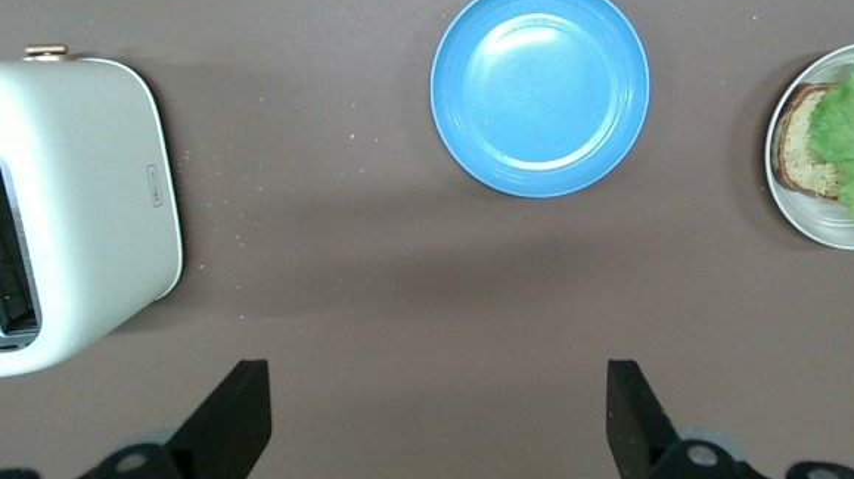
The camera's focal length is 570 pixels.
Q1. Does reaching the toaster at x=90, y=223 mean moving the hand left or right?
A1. Left.

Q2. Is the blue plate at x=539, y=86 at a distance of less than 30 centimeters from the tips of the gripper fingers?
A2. no

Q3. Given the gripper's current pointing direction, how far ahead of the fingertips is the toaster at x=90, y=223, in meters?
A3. Approx. 0.252 meters.

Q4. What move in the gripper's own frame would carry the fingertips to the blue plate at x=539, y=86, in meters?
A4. Right by 0.067 meters, up by 0.094 meters, forward by 0.380 meters.

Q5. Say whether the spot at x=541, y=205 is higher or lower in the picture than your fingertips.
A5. Higher.

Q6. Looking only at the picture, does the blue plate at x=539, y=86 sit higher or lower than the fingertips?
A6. Higher.

